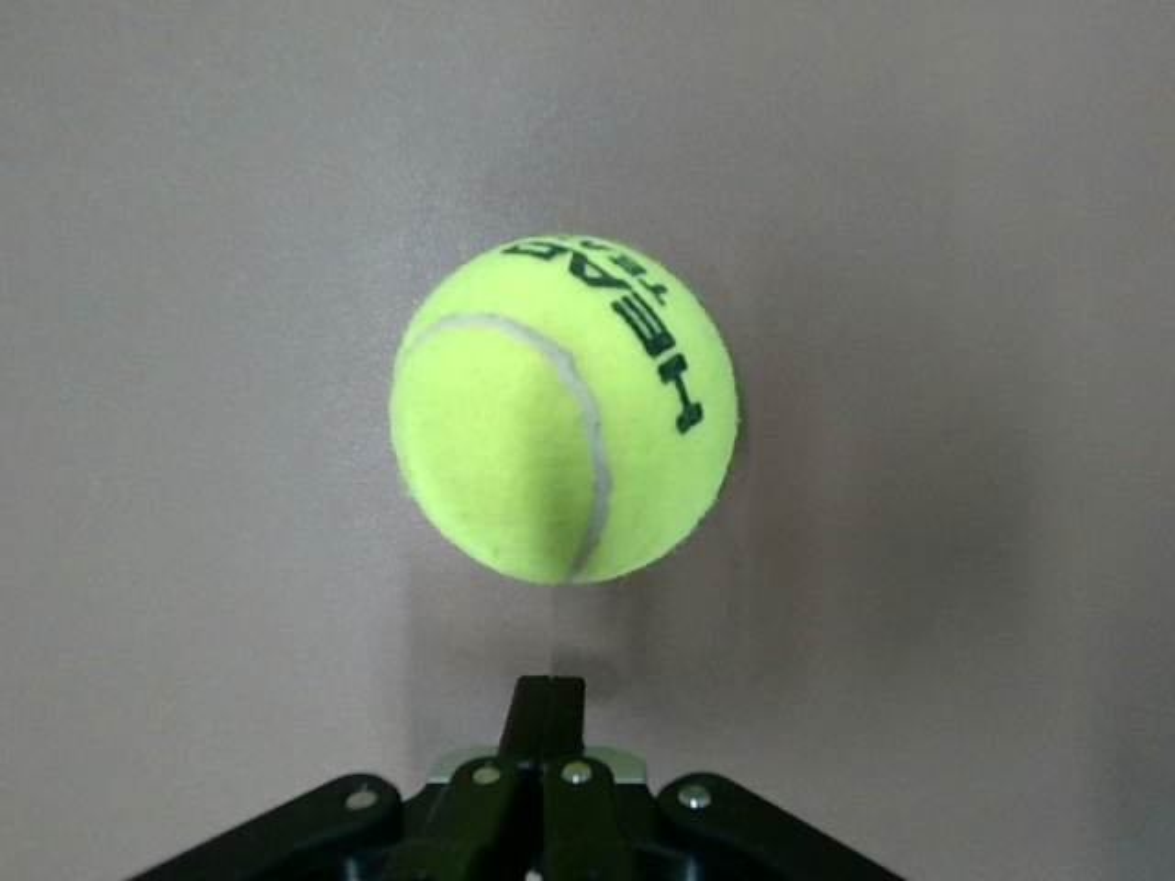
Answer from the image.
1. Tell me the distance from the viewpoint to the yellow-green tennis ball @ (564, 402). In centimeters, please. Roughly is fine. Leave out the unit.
11
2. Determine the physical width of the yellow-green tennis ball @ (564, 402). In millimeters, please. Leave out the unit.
64
